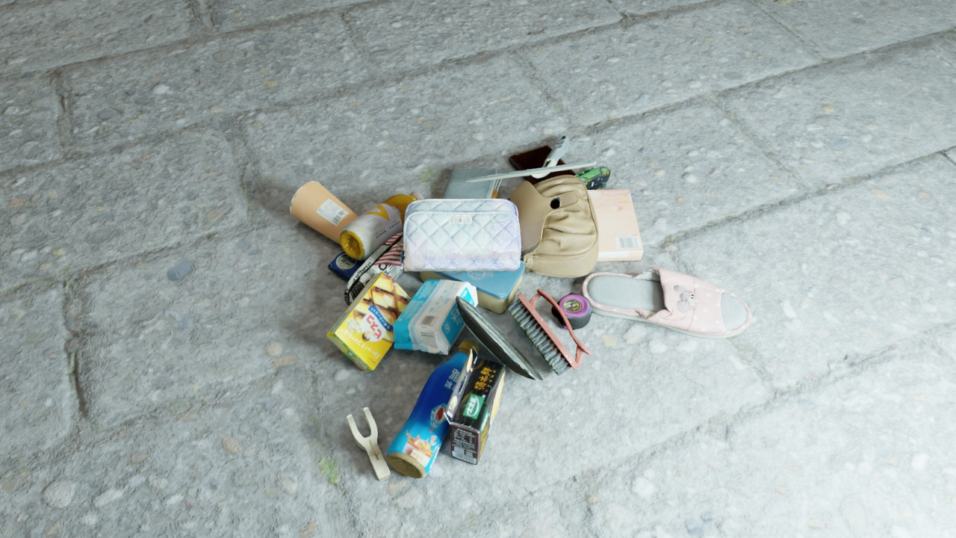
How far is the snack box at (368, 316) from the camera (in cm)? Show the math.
Opposite edges: (401, 286), (347, 356)
Real size ≈ 13.9 cm
Size in the image = √((401 - 347)² + (356 - 286)²) = 88 px
Focal length ≈ 690 px
Depth = focal length · real size / size in the image = 690 · 13.9 / 88 = 109.0 cm
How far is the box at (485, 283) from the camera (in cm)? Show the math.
Opposite edges: (419, 277), (524, 266)
Real size ≈ 17.8 cm
Size in the image = √((524 - 419)² + (277 - 266)²) = 106 px
Depth = focal length · real size / size in the image = 690 · 17.8 / 106 = 115.9 cm
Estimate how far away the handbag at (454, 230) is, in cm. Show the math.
Opposite edges: (403, 234), (520, 234)
Real size ≈ 19.1 cm
Size in the image = 520 - 403 = 117 px
Depth = focal length · real size / size in the image = 690 · 19.1 / 117 = 112.6 cm
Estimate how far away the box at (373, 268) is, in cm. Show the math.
Opposite edges: (344, 300), (402, 247)
Real size ≈ 13.3 cm
Size in the image = √((402 - 344)² + (300 - 247)²) = 79 px
Depth = focal length · real size / size in the image = 690 · 13.3 / 79 = 116.2 cm
